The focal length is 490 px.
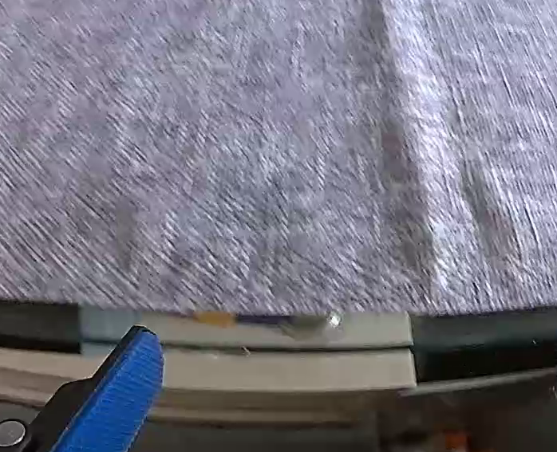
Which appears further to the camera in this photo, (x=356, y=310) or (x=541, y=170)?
(x=541, y=170)

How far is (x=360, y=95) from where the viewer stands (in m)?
0.262

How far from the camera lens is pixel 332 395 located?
1.156 feet

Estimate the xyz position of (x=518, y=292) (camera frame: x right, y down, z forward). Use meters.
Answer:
(0.107, 0.032, 0.202)

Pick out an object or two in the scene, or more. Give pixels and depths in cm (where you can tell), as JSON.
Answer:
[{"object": "glass table", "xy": [524, 328]}, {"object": "grey felt mat", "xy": [245, 93], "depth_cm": 26.2}]

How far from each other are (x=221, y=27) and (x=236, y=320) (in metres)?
0.188

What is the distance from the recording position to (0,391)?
0.505 m

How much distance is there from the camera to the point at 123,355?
0.098 m

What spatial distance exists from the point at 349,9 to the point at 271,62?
7.8cm

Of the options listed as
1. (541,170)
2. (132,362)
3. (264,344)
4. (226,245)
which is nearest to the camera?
(132,362)

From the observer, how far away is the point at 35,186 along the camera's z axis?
23.1 centimetres

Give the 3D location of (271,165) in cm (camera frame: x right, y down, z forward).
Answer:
(-0.3, -2.9, 23.7)

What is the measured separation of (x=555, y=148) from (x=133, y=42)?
0.263m

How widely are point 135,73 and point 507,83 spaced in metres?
0.227

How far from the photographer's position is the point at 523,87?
0.891 feet

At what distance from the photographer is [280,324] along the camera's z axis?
0.198m

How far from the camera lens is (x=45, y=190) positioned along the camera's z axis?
230 mm

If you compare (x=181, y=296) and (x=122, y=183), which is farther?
(x=122, y=183)
